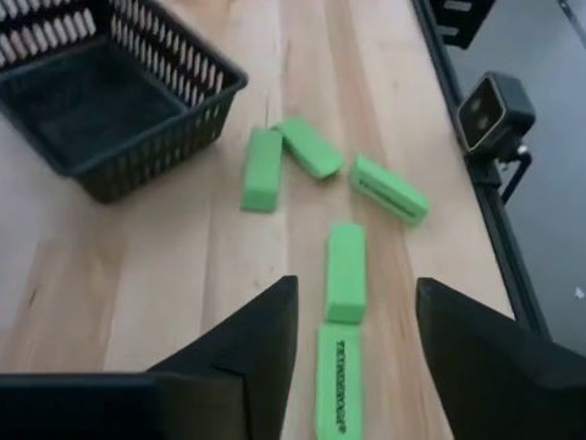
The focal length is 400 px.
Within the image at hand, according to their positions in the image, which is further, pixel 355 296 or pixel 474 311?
pixel 355 296

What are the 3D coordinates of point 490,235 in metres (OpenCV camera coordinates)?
(0.137, 0.011, 0.264)

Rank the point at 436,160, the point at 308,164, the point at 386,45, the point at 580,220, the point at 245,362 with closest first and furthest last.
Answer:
the point at 245,362, the point at 308,164, the point at 436,160, the point at 386,45, the point at 580,220

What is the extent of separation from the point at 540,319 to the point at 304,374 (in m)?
0.153

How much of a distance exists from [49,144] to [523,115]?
299 millimetres

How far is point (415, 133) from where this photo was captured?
0.304m

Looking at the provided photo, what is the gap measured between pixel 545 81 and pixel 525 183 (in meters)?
0.740

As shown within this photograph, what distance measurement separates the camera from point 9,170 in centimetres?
23.7

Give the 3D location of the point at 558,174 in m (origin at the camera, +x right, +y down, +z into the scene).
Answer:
(1.095, -0.189, 1.544)

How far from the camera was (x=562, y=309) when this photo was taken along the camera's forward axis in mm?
1224

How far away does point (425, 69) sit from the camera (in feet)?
1.140

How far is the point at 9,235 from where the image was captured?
0.716 feet

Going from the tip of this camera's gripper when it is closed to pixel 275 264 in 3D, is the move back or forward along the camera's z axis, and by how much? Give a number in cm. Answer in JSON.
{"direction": "forward", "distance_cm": 12.3}

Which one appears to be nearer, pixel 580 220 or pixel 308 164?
pixel 308 164

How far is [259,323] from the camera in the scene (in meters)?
0.076

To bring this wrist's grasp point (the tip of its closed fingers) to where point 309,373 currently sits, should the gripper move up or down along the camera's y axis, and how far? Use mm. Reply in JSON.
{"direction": "down", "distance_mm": 59}

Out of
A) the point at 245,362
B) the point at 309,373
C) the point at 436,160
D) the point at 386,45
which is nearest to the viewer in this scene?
the point at 245,362

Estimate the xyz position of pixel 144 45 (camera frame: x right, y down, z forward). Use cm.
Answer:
(-10.0, -11.8, 27.6)

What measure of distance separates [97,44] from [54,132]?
0.084m

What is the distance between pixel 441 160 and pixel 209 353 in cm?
26.9

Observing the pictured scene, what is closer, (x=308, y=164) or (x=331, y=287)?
(x=331, y=287)

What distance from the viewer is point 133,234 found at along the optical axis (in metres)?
0.229

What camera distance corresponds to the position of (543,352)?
6.1 cm

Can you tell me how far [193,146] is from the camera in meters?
0.244

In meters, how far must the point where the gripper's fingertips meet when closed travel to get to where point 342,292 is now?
0.111

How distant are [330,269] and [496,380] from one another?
0.526 ft

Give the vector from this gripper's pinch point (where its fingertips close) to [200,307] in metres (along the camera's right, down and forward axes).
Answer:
(-0.067, 0.026, 0.105)
